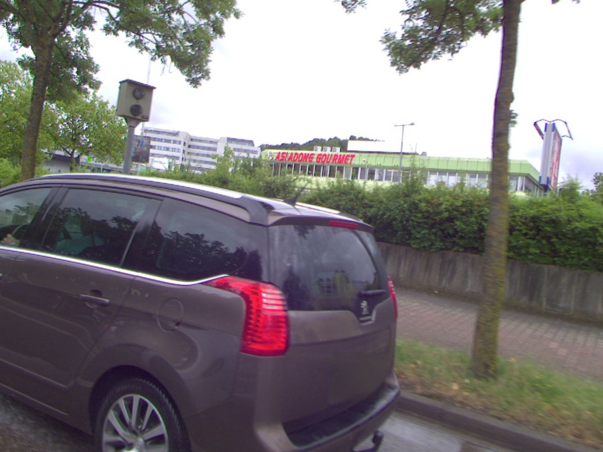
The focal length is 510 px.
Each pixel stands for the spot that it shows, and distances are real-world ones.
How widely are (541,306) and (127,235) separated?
903cm

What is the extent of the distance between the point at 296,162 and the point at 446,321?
198ft

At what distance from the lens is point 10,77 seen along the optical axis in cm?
4616

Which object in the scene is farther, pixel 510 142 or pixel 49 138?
pixel 49 138

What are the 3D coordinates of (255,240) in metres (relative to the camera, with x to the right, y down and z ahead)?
(-0.23, 0.07, 2.50)

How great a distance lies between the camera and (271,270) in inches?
112

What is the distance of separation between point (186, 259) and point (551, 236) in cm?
921

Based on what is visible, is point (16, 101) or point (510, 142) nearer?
point (510, 142)

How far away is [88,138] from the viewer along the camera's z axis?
54300mm

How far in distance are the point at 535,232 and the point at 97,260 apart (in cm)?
908

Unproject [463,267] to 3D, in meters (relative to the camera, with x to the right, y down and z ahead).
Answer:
(3.47, 0.85, 10.83)

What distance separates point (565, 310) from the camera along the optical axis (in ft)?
32.0

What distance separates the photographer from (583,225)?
945 cm

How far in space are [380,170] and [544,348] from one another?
56.5 meters

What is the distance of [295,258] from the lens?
2.31 m

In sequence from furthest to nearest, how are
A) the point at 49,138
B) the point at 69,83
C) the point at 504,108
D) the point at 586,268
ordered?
the point at 49,138, the point at 69,83, the point at 586,268, the point at 504,108

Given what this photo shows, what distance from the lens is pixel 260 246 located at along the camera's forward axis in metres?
2.52

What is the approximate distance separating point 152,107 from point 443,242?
21.9ft

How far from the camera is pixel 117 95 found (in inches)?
319

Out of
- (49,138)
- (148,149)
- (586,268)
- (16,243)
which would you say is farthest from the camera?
(49,138)

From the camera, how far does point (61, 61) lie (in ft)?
38.4

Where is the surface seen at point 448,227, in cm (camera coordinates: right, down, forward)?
(318, 2, 1096)

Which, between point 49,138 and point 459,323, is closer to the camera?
point 459,323
